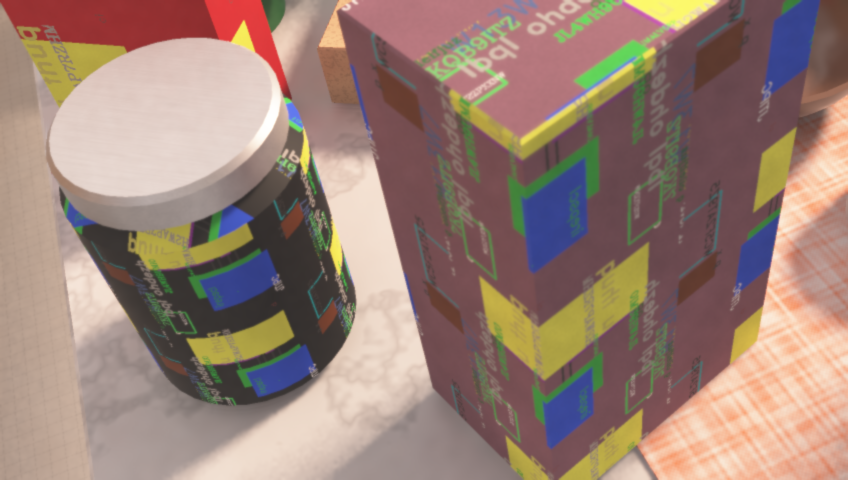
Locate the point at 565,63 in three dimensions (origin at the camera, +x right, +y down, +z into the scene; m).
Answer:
(0.030, -0.038, 0.220)

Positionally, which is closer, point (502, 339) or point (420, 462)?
point (502, 339)

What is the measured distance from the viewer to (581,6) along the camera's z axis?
0.759ft

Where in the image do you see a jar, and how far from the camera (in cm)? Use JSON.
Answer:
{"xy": [206, 217], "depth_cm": 30.9}

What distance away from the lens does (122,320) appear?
1.370ft

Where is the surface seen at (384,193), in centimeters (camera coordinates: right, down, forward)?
(-1.1, -1.3, 29.2)

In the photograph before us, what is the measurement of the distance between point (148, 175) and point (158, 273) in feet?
0.107

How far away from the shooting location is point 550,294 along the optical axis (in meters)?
0.250

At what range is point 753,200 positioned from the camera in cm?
29.6

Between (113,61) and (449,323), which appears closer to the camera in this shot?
(449,323)

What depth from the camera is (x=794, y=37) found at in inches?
10.07

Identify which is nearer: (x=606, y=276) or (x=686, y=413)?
(x=606, y=276)

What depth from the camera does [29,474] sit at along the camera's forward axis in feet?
4.761

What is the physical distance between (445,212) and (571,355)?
53 millimetres

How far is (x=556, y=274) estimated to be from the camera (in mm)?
246

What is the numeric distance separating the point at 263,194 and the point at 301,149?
0.89 inches

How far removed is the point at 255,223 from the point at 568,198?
11.9 centimetres

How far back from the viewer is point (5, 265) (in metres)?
1.720
